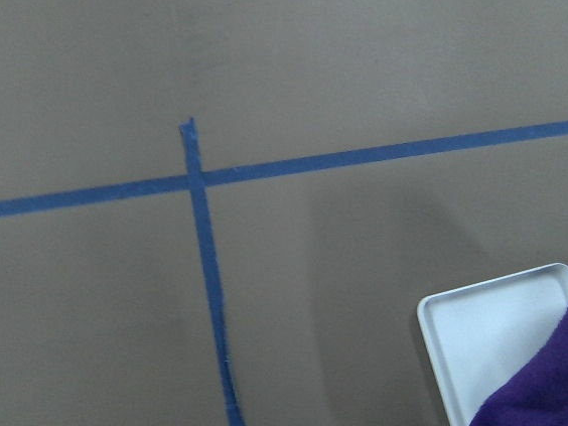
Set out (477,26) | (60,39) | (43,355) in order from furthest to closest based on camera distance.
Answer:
(477,26), (60,39), (43,355)

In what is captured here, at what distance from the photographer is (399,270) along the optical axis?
0.311m

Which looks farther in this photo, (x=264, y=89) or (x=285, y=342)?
(x=264, y=89)

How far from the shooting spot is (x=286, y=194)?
0.311 meters

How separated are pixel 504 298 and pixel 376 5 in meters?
0.227

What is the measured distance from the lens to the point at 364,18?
1.132 feet

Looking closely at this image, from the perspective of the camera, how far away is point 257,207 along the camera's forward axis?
0.308 m

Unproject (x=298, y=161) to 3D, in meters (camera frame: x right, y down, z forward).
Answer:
(0.010, -0.034, 0.315)

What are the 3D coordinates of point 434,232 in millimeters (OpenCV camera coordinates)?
(102, 13, 317)

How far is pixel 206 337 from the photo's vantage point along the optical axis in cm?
29.3

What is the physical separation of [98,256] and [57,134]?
8.4cm

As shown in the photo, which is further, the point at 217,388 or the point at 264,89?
the point at 264,89

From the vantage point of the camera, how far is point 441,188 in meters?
0.323

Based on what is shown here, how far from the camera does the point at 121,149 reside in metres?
0.307

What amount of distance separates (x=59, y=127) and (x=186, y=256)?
118 millimetres

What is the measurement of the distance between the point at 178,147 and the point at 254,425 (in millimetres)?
183

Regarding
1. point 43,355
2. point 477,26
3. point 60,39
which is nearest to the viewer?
point 43,355

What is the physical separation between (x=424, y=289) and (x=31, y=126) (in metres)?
0.278

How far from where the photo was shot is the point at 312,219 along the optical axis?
1.025ft

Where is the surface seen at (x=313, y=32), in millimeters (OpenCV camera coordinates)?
(21, -129, 337)

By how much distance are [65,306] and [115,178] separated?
0.086 m

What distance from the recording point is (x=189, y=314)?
0.294m

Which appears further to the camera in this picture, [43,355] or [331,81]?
[331,81]
